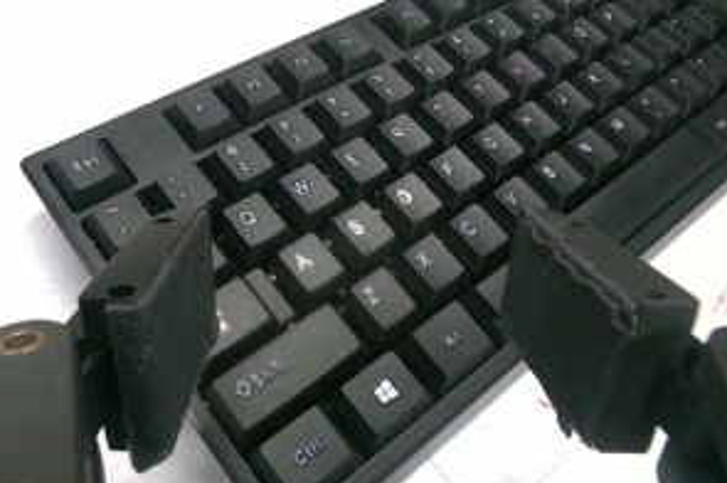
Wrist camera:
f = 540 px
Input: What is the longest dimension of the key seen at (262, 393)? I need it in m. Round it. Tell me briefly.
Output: I make the key seen at (262, 393) about 0.04 meters.
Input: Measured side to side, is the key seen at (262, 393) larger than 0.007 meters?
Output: yes
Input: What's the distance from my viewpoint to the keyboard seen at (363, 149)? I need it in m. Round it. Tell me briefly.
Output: 0.16 meters or so.
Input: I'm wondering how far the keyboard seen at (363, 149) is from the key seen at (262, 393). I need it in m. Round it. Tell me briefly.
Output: Just about 0.08 meters.
